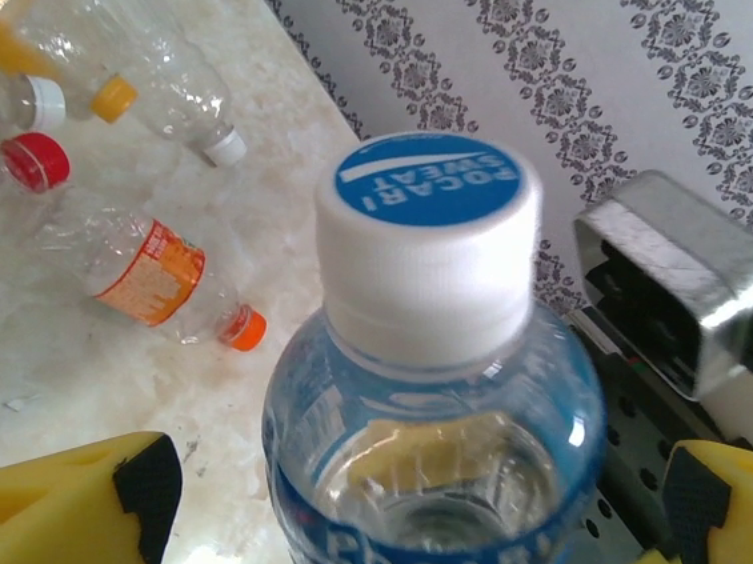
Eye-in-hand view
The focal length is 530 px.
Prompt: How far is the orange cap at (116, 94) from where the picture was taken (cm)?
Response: about 34.6 cm

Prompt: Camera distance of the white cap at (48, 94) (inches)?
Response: about 12.1 in

